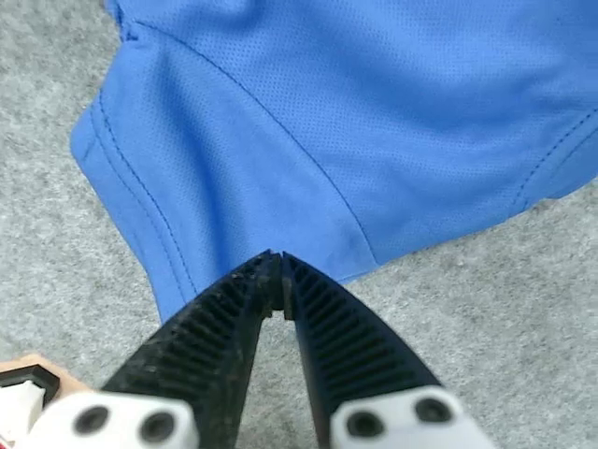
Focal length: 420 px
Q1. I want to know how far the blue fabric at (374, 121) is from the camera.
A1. 17.1 centimeters

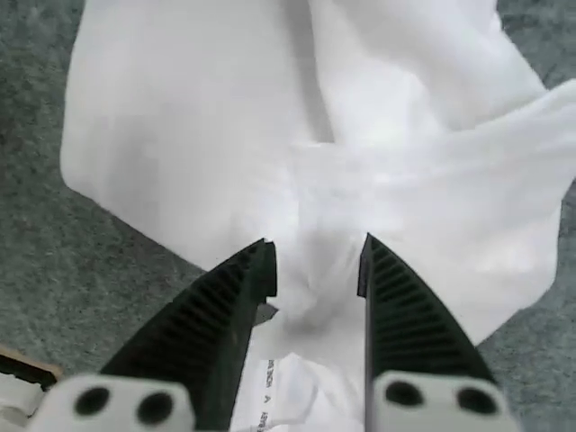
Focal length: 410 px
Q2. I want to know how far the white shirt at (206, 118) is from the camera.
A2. 16.3 centimeters

